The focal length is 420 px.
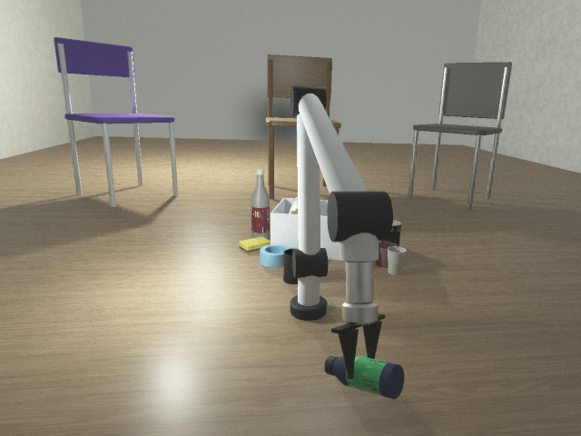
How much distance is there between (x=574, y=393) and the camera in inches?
33.45

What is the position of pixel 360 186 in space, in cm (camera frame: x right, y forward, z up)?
(11.9, 69.3, 5.3)

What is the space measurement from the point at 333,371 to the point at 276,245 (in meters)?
0.936

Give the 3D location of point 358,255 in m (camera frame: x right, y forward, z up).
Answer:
(0.105, 0.636, -0.058)

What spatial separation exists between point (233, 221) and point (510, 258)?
4.136ft

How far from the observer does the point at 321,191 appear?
2774 mm

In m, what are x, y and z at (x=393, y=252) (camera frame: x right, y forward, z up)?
(0.360, 1.424, -0.122)

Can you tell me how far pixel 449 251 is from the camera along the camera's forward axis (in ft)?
5.549

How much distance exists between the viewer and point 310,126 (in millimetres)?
947

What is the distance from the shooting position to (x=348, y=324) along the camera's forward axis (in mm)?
643

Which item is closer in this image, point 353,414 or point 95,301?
point 353,414

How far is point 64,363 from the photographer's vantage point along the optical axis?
980 mm

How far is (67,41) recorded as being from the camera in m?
2.343

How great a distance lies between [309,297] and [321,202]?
0.714 meters

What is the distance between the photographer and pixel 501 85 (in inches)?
96.83

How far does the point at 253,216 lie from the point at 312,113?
2.745 feet

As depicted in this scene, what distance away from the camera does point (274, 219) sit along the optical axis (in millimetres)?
1590

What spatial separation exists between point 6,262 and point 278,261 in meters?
0.948

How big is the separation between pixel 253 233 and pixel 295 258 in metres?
0.680
